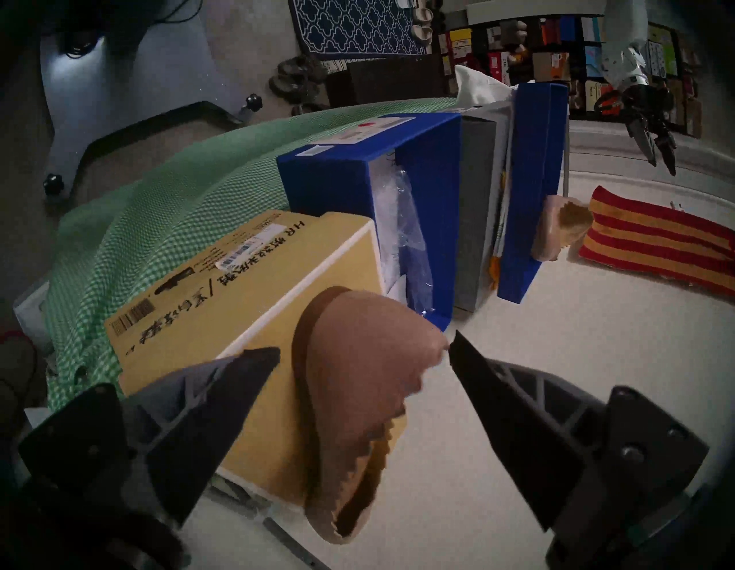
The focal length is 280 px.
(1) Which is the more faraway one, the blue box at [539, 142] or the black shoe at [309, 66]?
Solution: The black shoe.
